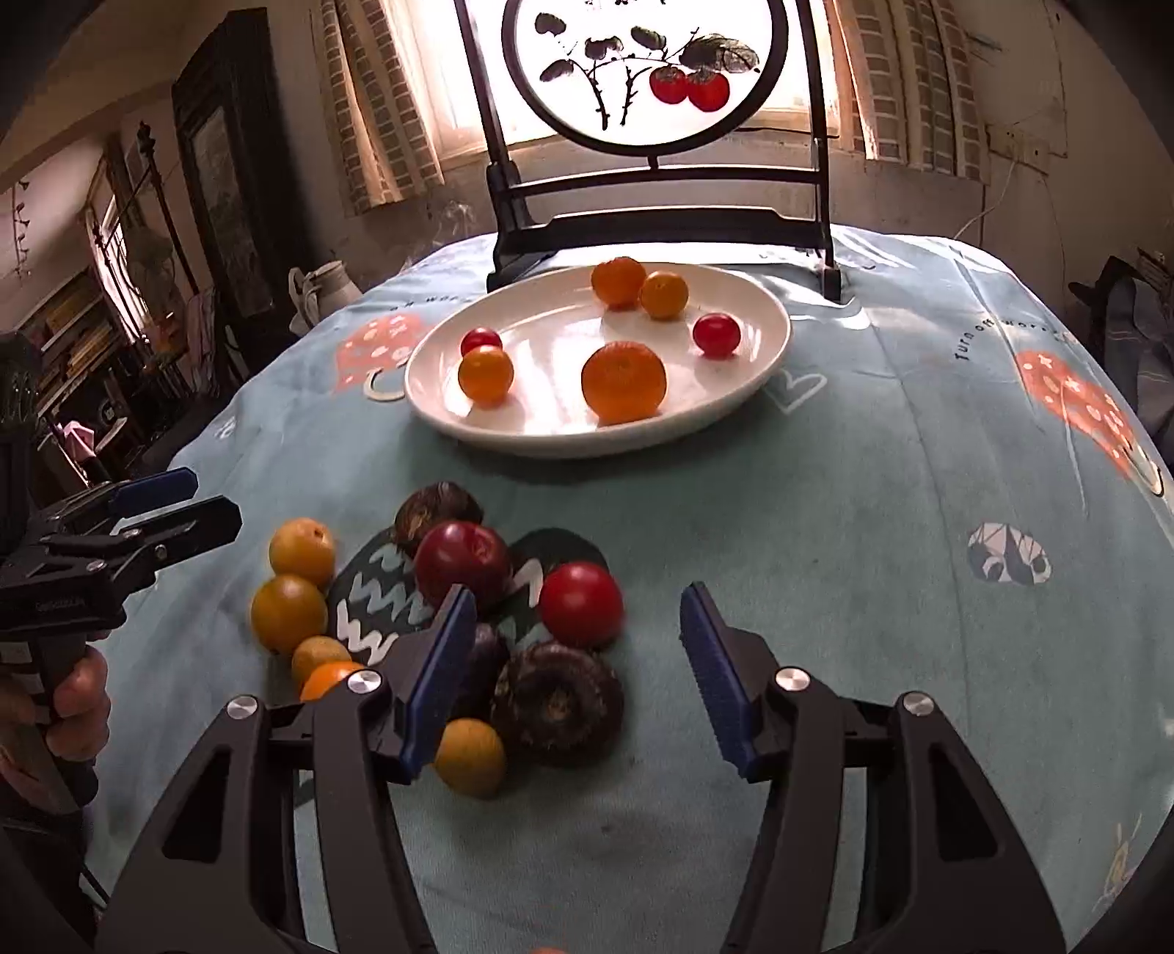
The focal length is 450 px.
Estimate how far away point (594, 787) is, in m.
0.12
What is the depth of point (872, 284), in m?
0.34
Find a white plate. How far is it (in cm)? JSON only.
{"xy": [552, 323], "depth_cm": 35.5}
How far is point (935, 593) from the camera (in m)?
0.13
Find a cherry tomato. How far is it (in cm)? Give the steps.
Location: (580, 604)
Edge pixels: (538, 606), (623, 606)
Span in the image = 623 - 538 = 85 px
Actual span ~ 3.0 cm
Distance from the camera = focal length * actual span / span in the image = 450 * 3.0 / 85 = 15.9 cm
